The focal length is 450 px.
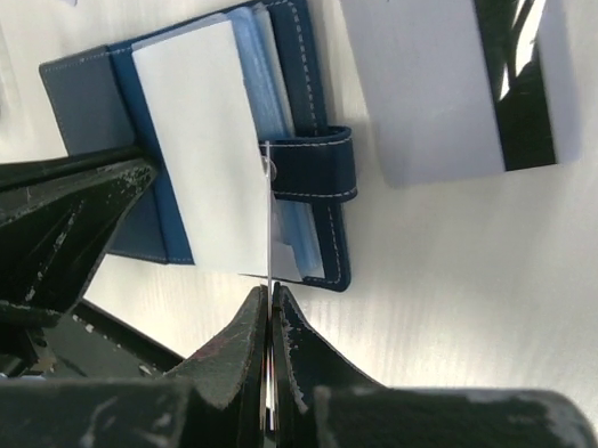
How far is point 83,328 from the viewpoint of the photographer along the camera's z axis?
0.33 meters

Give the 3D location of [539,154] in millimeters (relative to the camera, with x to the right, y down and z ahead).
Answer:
(62, -18, 118)

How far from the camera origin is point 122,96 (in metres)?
0.19

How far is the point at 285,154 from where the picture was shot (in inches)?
5.67

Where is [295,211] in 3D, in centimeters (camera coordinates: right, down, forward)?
(-0.1, -0.4, 15.5)

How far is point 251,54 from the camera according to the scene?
0.14 metres

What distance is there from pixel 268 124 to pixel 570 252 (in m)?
0.10

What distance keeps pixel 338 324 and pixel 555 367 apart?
77mm

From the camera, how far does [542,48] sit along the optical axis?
0.358 ft

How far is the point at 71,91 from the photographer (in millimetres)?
207

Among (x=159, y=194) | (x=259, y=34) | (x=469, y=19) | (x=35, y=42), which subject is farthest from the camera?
(x=35, y=42)

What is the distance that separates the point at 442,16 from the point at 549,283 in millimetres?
80

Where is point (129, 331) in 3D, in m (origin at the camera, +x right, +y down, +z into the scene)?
(-0.116, 0.073, 0.300)

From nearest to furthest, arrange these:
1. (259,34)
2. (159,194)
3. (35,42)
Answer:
(259,34) < (159,194) < (35,42)

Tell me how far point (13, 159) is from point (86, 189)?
0.16 meters

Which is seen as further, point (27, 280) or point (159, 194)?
point (159, 194)

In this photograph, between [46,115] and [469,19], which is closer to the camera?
[469,19]

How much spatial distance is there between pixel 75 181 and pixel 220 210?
60mm

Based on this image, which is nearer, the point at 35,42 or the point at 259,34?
the point at 259,34

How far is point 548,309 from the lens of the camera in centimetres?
13.1

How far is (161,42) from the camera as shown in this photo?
0.16 metres

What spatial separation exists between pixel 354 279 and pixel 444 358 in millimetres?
42

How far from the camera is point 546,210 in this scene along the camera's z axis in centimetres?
12.2
